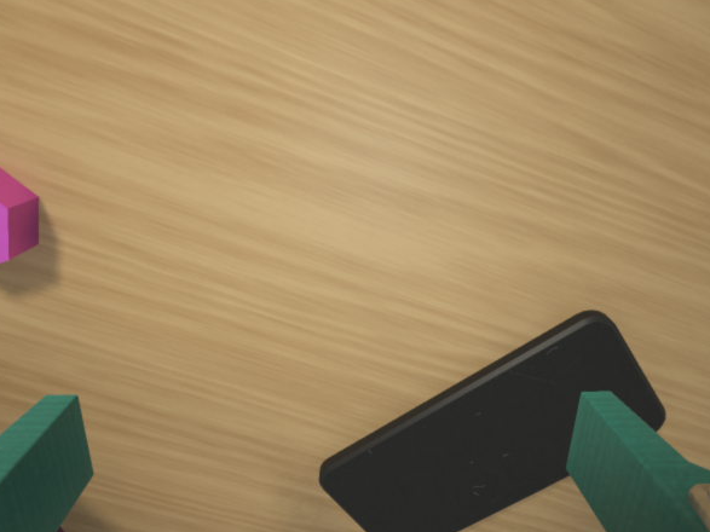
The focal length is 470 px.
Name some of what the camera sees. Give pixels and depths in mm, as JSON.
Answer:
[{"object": "phone", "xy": [485, 437], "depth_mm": 201}, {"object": "nut", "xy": [4, 215], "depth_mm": 152}]

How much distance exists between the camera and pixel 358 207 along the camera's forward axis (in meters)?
0.171

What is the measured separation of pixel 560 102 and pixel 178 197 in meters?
0.137

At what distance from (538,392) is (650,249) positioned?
0.070 metres

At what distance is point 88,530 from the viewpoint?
0.229 m

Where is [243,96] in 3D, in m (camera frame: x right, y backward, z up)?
(-0.037, -0.156, 0.057)

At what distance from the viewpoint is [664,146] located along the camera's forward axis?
165 millimetres

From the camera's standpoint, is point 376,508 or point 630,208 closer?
point 630,208

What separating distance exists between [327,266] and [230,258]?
0.121 ft

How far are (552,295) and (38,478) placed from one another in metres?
0.171

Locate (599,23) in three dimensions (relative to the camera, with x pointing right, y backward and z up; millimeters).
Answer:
(78, -150, 78)

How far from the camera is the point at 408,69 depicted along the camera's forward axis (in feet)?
0.504

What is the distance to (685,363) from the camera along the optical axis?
0.199 m

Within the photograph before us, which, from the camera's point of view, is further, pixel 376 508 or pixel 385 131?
pixel 376 508

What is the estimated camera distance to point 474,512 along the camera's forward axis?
0.713 ft

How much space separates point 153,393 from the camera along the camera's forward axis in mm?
200

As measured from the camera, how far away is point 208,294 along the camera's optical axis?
18.3 cm

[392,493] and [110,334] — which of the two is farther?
[392,493]
